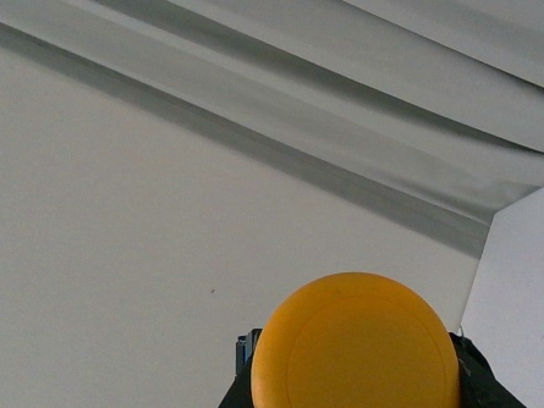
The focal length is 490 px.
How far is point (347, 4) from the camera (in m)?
0.49
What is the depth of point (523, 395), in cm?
59.7
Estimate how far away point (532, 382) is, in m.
0.59
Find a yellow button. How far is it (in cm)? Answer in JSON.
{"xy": [357, 368], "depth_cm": 8.2}
